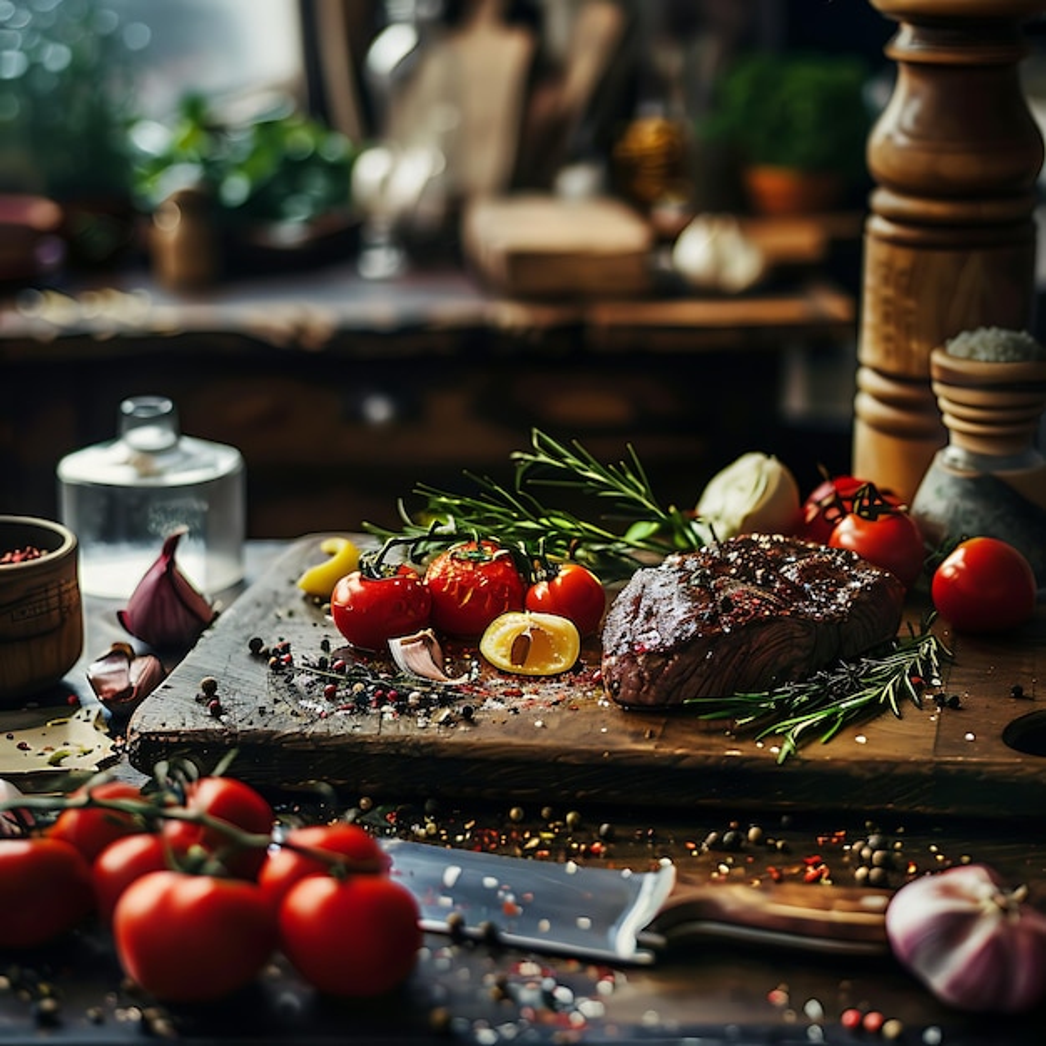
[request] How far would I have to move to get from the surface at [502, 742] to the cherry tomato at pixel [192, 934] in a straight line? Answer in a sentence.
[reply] The straight-line distance between the surface at [502, 742] and the cherry tomato at pixel [192, 934] is 16.1 cm.
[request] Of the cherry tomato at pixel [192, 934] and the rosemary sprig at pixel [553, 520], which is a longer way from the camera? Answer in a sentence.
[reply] Checking the cherry tomato at pixel [192, 934] against the rosemary sprig at pixel [553, 520], the farther from the camera turns out to be the rosemary sprig.
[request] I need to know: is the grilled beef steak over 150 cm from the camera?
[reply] no
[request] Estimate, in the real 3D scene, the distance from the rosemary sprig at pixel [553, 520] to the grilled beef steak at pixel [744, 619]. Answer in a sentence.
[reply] The straight-line distance between the rosemary sprig at pixel [553, 520] and the grilled beef steak at pixel [744, 619] is 13.0 cm.
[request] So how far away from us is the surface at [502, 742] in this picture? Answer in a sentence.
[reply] In this image, the depth of the surface at [502, 742] is roughly 89.8 cm.
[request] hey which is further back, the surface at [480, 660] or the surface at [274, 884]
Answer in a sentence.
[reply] Of the surface at [480, 660] and the surface at [274, 884], the more distant from the viewpoint is the surface at [480, 660].
